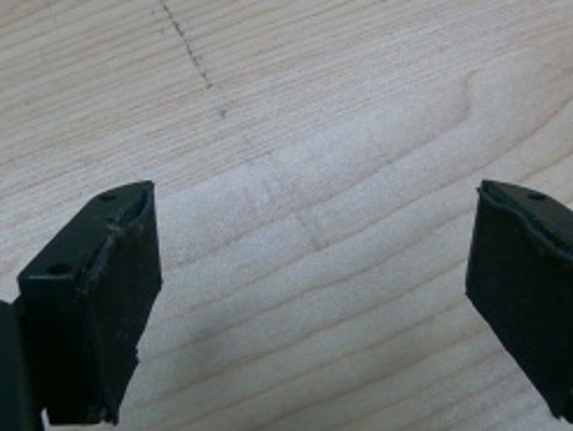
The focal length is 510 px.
Input: Is the separation between the spot at pixel (471, 361) and the camera under 7 centimetres?
Output: no
Input: Where along the depth axis is the spot at pixel (403, 270), counting from the camera in cm? A rough figure will do. Leave out the unit.
Output: 12
Input: how far apart the spot at pixel (492, 293) and the spot at pixel (202, 279)
Use cm. A rough figure will do. Leave out the unit.
Output: 7
Input: Need depth of the spot at pixel (202, 279) from the camera. Use cm. A rough figure will do. Leave out the unit.
Output: 12
Input: The spot at pixel (45, 268) and the spot at pixel (244, 216): which one is nearer to the camera?
Output: spot at pixel (45, 268)
Input: camera to the spot at pixel (291, 137) distance pls
Use cm. A rough figure will do. Leave out the unit.
Output: 14
